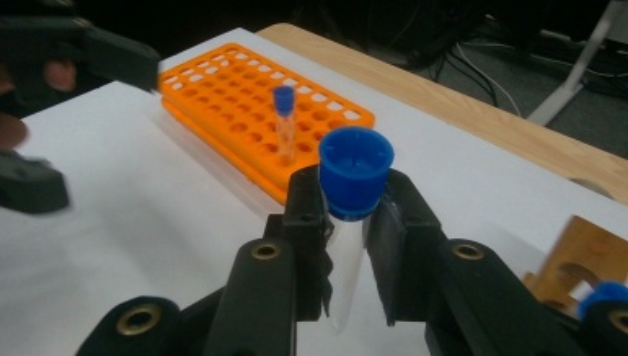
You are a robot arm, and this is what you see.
> How distant is the surface at (578, 134) from the surface at (343, 235) (cm)? A rough figure will do. Use a full sentence.
The actual distance between the surface at (343, 235) and the surface at (578, 134) is close to 160 cm.
> How distant is the surface at (356, 95) from the surface at (214, 247) (cm)? A rough figure will do. Use a full sentence.
The actual distance between the surface at (214, 247) and the surface at (356, 95) is close to 26 cm.
> How distant is the surface at (283, 152) from the surface at (269, 97) (cm)? A rough figure will do. Use a full sentence.
The actual distance between the surface at (269, 97) and the surface at (283, 152) is close to 10 cm.
